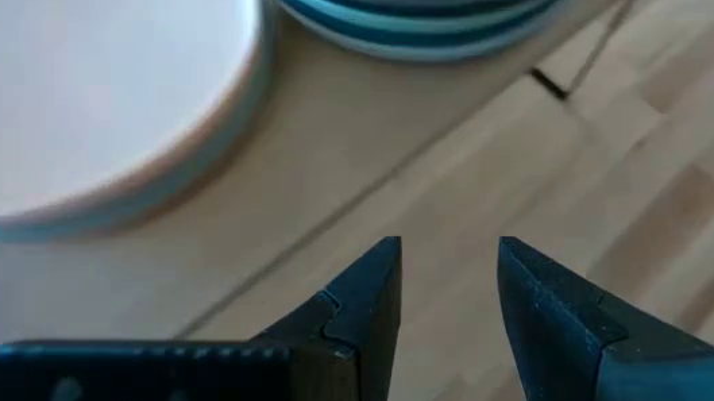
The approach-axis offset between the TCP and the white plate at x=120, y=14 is 7 inches.
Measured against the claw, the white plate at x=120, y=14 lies left.
